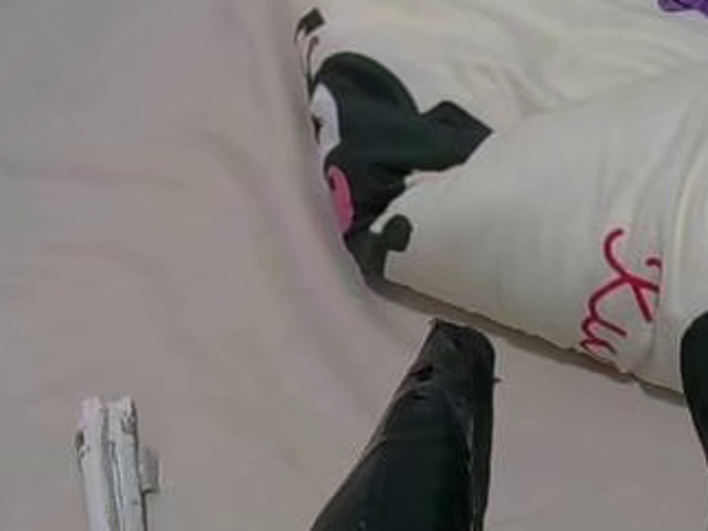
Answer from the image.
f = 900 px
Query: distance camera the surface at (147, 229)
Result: 22.2 inches.
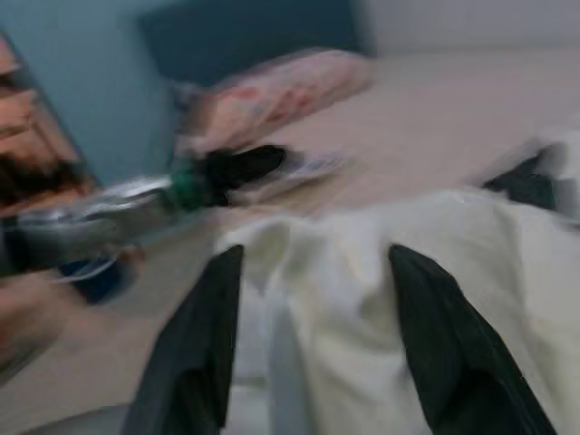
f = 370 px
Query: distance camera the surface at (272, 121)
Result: 42.6 inches.
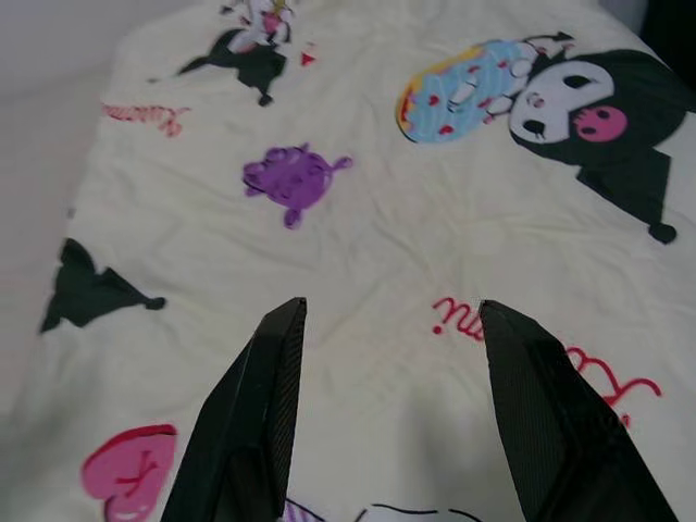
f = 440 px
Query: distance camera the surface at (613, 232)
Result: 13.1 inches.
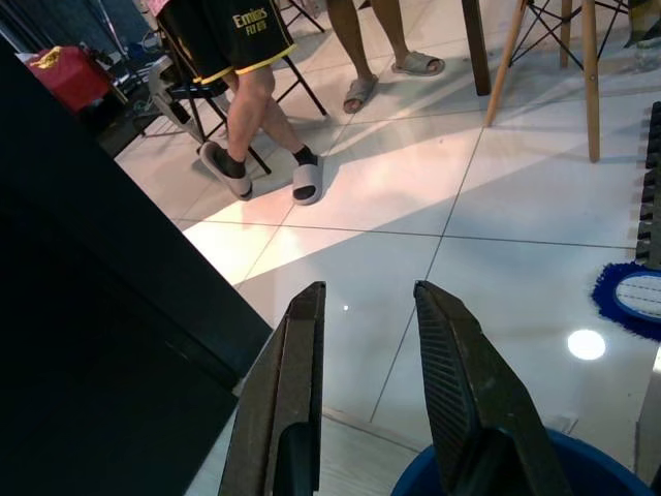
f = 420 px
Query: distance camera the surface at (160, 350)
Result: 32.2 inches.
